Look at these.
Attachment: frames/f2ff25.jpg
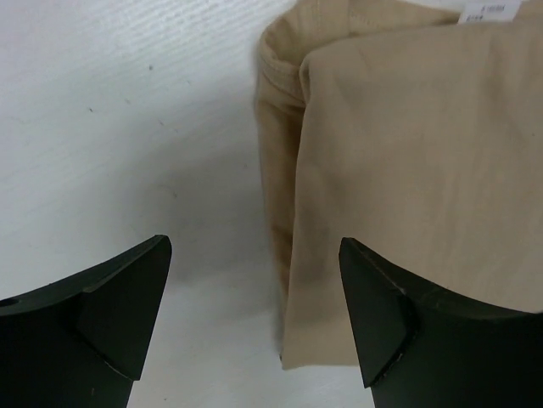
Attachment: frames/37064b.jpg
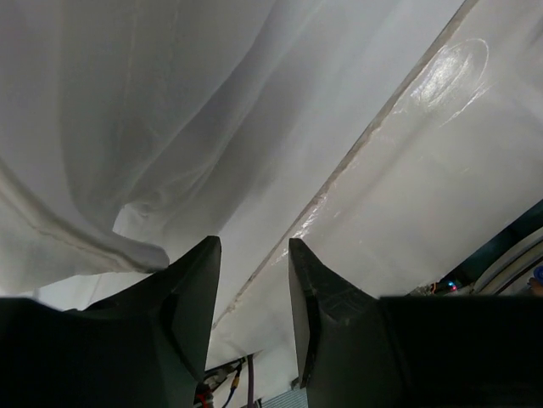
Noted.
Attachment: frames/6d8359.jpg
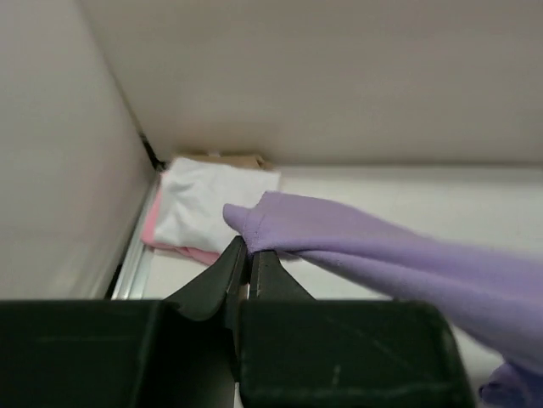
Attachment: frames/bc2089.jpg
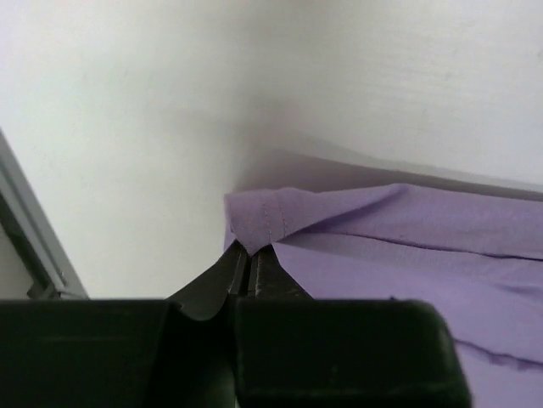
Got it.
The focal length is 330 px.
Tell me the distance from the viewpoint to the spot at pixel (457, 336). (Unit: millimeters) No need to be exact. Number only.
220
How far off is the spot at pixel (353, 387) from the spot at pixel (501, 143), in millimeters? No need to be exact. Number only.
157
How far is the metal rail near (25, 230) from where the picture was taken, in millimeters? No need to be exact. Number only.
314
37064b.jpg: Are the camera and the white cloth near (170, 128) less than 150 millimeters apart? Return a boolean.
True
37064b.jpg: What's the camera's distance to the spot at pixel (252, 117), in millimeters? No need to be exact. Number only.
132
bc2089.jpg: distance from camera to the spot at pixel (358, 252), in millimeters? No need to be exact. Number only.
186
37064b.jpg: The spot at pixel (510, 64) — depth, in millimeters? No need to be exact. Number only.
183
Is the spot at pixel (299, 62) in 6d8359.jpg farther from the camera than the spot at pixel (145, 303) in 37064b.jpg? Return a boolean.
True
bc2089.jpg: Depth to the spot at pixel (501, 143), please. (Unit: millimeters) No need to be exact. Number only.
145
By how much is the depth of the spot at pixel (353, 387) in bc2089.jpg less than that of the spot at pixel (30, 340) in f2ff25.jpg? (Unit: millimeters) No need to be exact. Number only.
36
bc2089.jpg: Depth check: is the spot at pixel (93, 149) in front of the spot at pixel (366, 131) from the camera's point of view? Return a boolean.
False
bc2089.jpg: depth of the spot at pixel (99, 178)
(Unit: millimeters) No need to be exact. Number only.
214
